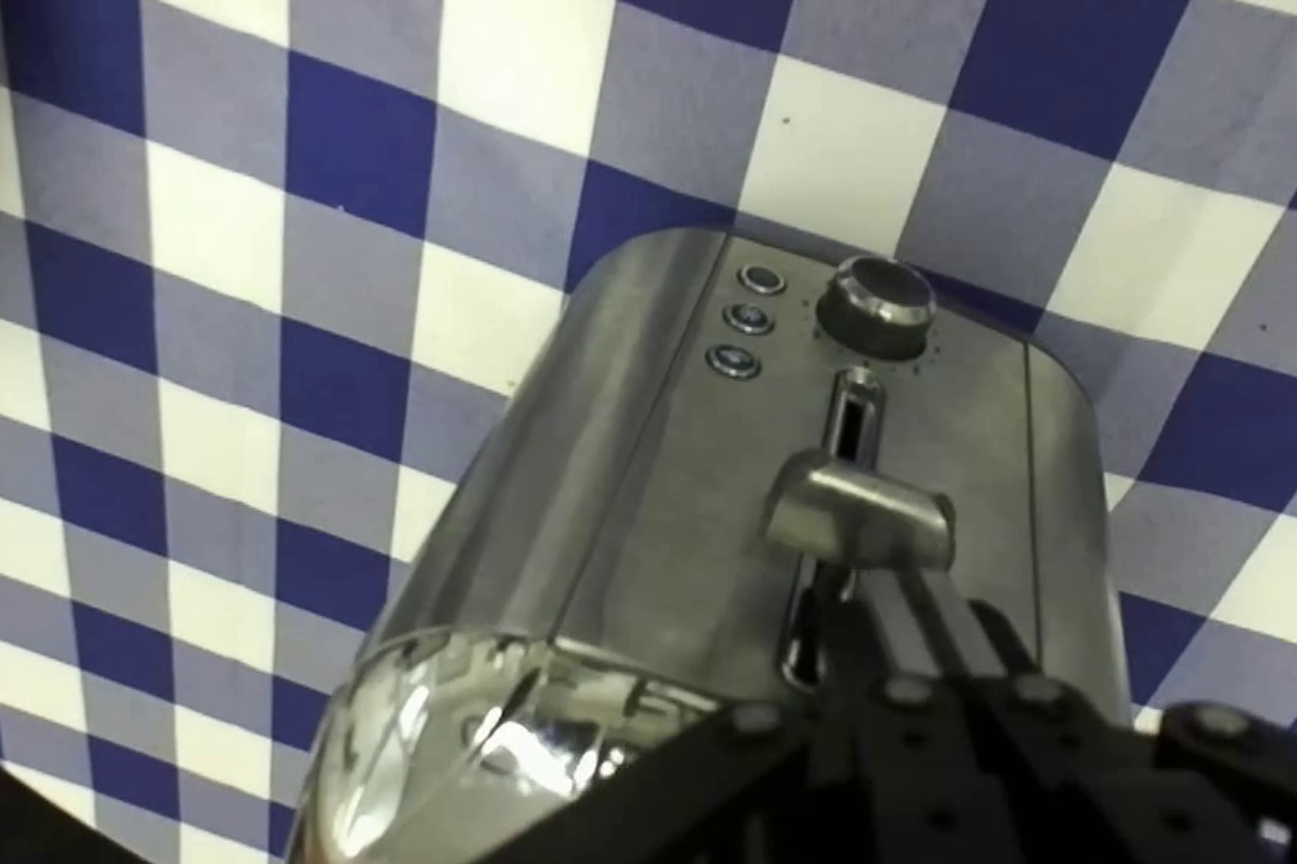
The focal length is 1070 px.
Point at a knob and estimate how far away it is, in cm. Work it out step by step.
Pixel: (881, 299)
Edges: (827, 282), (928, 332)
Apparent size = sqrt((928 - 827)^2 + (332 - 282)^2) = 113 px
Physical size ≈ 2.6 cm
Distance = focal length * physical size / apparent size = 1070 * 2.6 / 113 = 24.6 cm
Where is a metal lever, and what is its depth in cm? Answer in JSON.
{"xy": [861, 514], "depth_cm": 17.7}
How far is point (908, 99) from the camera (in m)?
0.270
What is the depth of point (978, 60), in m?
0.262
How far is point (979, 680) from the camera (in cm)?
13.4
